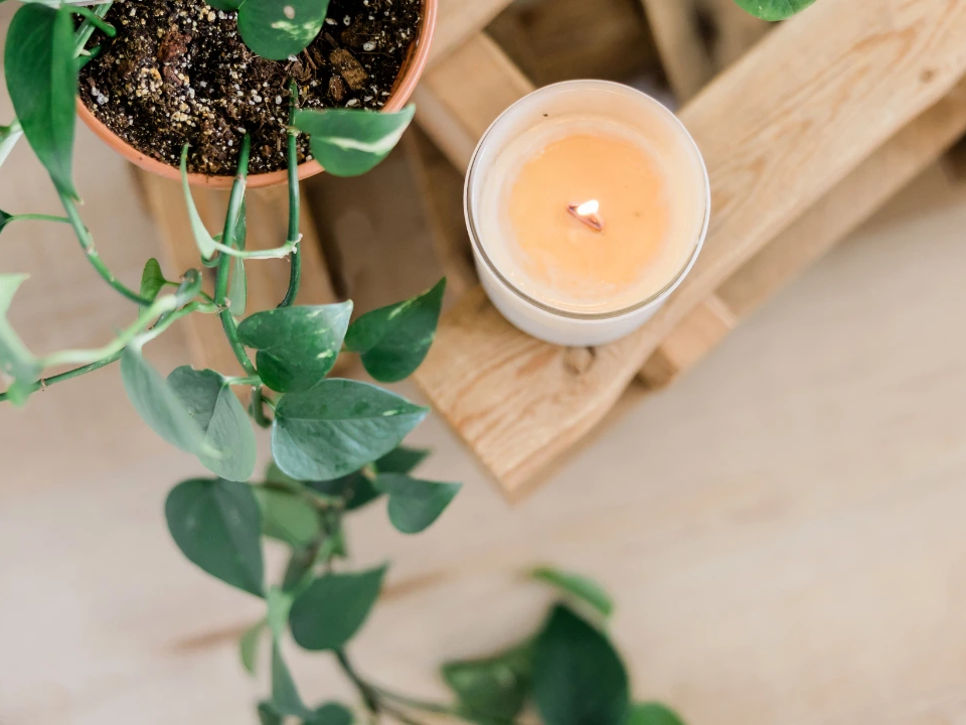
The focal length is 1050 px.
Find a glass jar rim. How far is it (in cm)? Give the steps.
Pixel: (543, 304)
Edges: (463, 193), (708, 220)
Apparent size = √((708 − 463)² + (220 − 193)²) = 246 px
Physical size ≈ 8.1 cm
Depth = focal length × physical size / apparent size = 1050 × 8.1 / 246 = 34.6 cm
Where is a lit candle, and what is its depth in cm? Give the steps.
Pixel: (586, 209)
Edges: (554, 340), (614, 86)
Apparent size = √((614 − 554)² + (340 − 86)²) = 261 px
Physical size ≈ 9.2 cm
Depth = focal length × physical size / apparent size = 1050 × 9.2 / 261 = 37.0 cm
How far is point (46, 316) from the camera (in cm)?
52.8
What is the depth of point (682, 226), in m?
0.362
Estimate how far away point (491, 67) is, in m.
0.387
